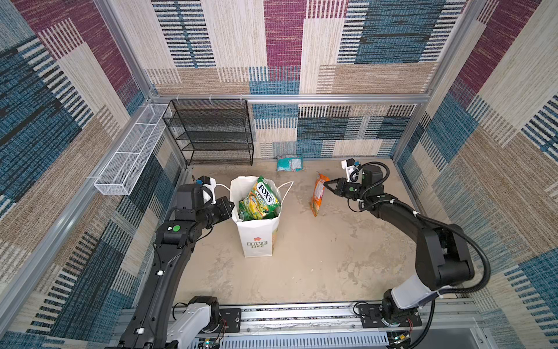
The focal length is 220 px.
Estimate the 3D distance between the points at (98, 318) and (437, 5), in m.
1.484
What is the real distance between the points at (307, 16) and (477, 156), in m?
0.751
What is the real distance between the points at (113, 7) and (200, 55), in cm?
28.4
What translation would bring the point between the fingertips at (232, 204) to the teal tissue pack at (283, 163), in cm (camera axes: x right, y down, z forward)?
17.5, -17.2, 43.8
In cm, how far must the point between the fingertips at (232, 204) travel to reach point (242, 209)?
11.8
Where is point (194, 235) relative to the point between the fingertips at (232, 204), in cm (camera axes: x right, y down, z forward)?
-3.4, 4.7, -24.3
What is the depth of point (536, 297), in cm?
58.8
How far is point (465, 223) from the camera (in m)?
0.808
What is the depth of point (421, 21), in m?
0.780
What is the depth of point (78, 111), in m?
0.619
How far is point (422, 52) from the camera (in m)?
0.860
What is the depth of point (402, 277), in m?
0.846
